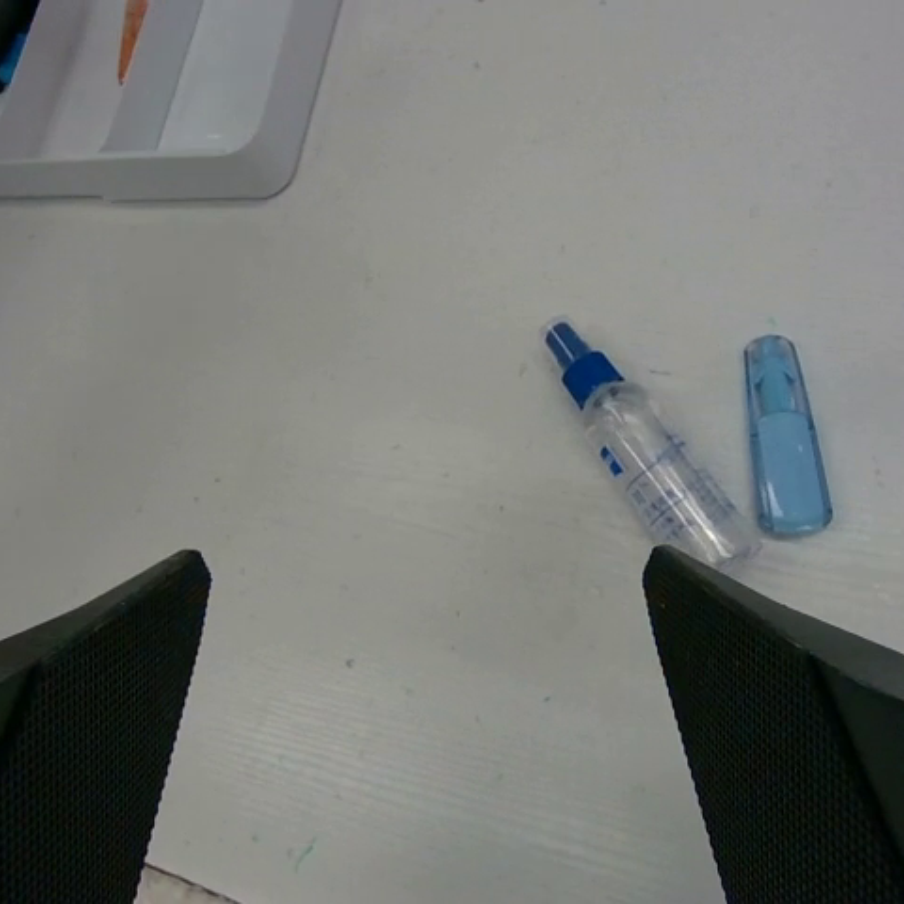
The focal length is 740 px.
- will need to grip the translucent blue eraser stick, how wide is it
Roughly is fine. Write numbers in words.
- twenty-five millimetres
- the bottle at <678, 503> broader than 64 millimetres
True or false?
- false
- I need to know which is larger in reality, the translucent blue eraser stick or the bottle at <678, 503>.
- the bottle
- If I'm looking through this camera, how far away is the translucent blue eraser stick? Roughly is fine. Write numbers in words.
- two hundred ninety-four millimetres
